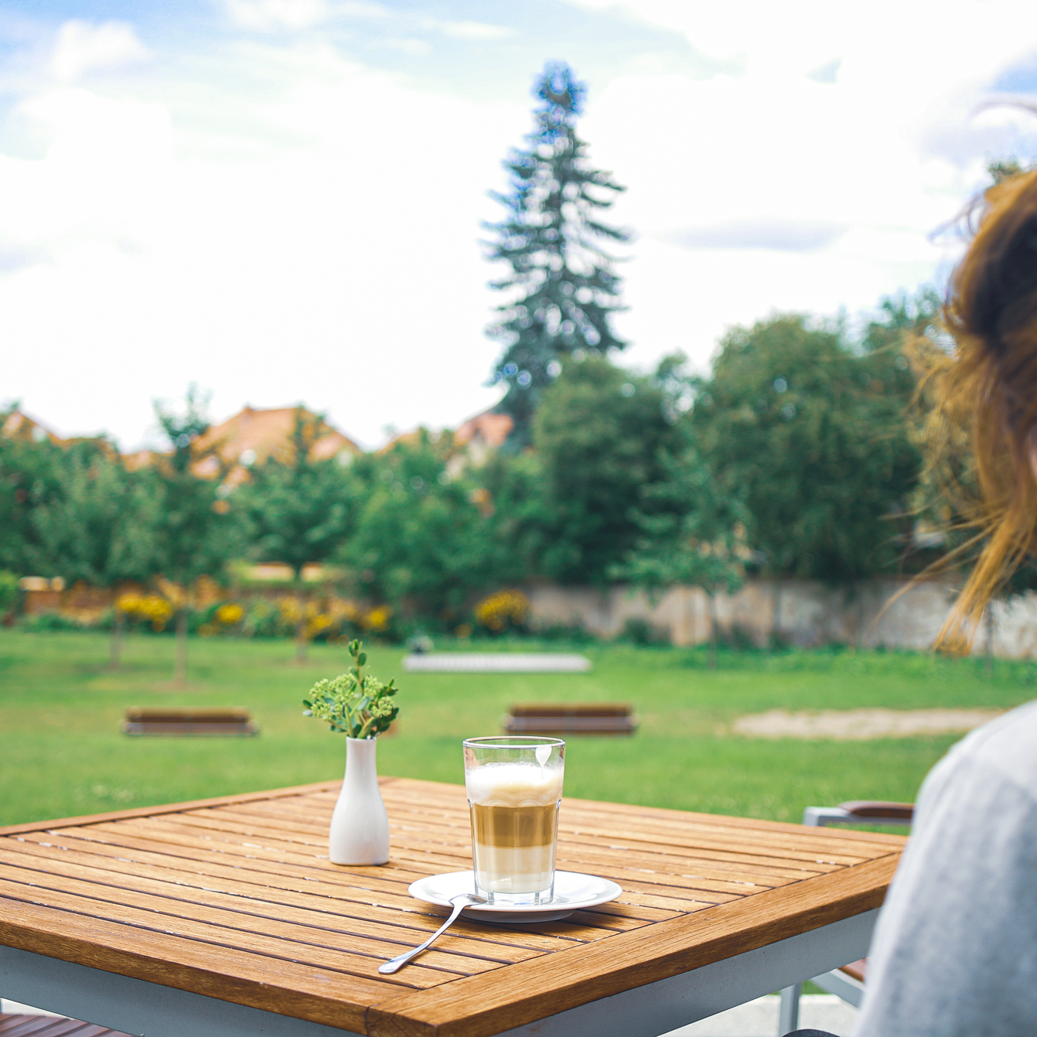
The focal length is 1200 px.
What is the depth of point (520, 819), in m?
1.75
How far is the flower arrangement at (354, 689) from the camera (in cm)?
222.9
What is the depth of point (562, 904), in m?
1.77
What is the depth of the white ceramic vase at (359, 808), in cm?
212.9
